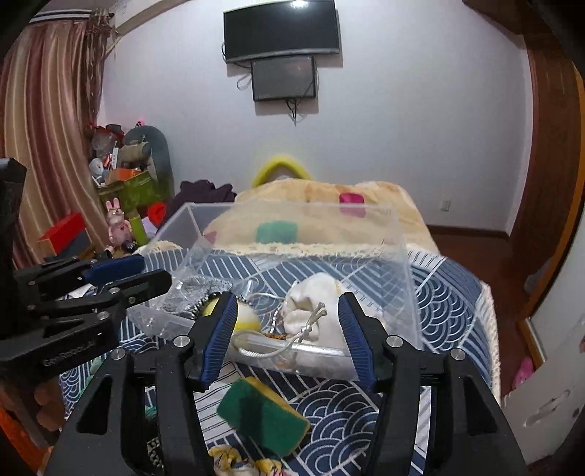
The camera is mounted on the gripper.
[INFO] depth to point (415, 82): 100.8cm.
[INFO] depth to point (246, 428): 11.8cm.
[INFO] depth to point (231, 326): 10.2cm.
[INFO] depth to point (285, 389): 16.2cm.
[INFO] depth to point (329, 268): 26.1cm.
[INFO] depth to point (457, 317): 16.9cm.
